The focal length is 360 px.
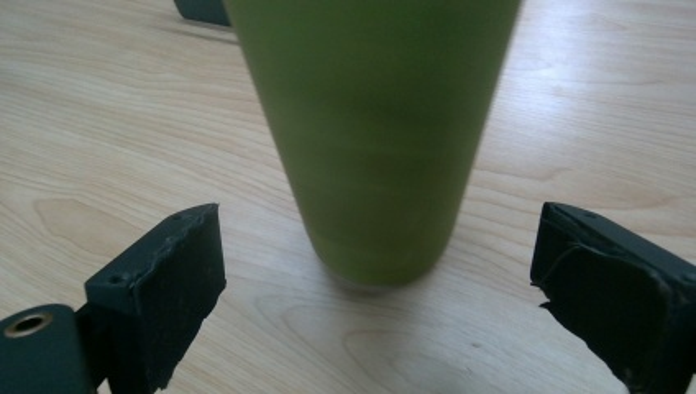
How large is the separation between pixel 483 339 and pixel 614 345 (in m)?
0.088

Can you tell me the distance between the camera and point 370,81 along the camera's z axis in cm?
7.9

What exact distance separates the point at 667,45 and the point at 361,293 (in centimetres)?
28.2

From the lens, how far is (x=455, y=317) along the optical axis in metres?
0.155

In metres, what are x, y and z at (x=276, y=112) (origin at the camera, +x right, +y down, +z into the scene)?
(-0.019, -0.023, 0.098)

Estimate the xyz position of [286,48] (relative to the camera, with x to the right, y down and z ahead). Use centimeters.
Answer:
(-1.3, -3.3, 7.8)

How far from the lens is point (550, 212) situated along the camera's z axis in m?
0.083

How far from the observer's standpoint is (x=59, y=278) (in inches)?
7.26

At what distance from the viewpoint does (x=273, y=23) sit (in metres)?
0.075

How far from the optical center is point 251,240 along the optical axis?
187 mm

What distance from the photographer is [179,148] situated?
233mm

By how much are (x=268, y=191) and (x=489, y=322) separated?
0.132 meters

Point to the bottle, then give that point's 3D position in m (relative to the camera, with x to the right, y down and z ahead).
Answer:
(378, 140), at (0.008, -0.014, 0.092)

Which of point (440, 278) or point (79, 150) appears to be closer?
point (440, 278)

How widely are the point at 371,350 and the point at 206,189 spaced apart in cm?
13.1

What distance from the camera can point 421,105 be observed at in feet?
0.280

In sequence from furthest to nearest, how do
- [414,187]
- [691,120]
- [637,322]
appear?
[691,120] > [414,187] > [637,322]

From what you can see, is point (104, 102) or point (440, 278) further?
point (104, 102)
